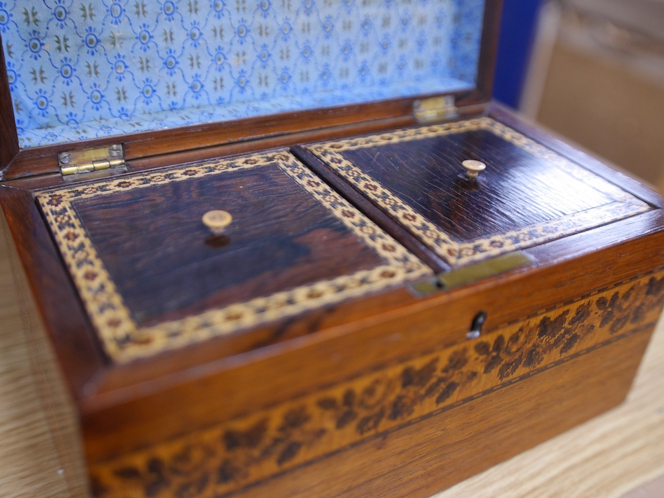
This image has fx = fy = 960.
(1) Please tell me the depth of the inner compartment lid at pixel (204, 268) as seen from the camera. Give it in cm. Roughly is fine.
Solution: 27 centimetres
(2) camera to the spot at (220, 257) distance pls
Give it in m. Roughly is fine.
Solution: 0.28 metres
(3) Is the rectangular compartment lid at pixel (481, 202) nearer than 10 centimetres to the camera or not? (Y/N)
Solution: N
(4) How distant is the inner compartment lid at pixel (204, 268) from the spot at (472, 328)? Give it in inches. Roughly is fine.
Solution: 3 inches
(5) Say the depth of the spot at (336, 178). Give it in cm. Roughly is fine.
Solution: 32 centimetres
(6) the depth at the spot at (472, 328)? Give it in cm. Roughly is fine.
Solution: 28 centimetres
